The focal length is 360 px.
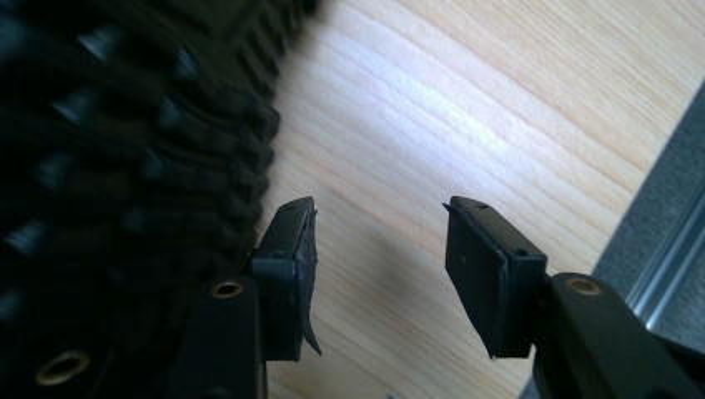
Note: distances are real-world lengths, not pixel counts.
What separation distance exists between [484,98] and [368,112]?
0.046 meters

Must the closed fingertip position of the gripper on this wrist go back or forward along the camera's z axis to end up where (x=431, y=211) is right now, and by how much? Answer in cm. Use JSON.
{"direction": "forward", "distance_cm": 2.1}

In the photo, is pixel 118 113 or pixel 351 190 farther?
pixel 351 190

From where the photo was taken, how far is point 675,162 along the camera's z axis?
828 mm

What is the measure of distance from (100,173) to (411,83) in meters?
0.108

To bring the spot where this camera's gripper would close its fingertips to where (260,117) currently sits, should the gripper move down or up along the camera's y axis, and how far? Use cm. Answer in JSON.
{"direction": "up", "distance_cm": 2.9}

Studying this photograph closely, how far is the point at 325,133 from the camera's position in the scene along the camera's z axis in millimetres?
132

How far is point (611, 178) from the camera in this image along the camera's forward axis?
0.141 m

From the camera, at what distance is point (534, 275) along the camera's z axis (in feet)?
0.224

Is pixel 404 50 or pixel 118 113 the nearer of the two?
pixel 118 113

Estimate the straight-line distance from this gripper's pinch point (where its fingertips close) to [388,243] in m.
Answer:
0.021

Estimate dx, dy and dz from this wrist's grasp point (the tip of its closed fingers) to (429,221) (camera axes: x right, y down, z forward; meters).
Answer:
(0.020, 0.002, 0.021)

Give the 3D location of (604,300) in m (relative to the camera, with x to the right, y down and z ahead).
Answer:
(0.044, 0.018, 0.062)

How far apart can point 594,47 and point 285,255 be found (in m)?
0.151

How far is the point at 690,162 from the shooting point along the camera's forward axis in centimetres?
83.1

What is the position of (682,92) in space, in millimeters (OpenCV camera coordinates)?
(134, -44, 146)

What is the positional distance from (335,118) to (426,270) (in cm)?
6.4

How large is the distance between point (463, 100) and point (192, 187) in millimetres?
103

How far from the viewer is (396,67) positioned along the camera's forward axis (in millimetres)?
136

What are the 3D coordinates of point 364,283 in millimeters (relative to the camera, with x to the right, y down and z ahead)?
(5, 30, 129)

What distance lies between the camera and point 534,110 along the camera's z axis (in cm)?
14.0

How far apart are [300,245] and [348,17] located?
0.323ft

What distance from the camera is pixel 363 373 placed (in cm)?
12.7

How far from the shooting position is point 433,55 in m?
0.137

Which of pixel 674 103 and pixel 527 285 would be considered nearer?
pixel 527 285
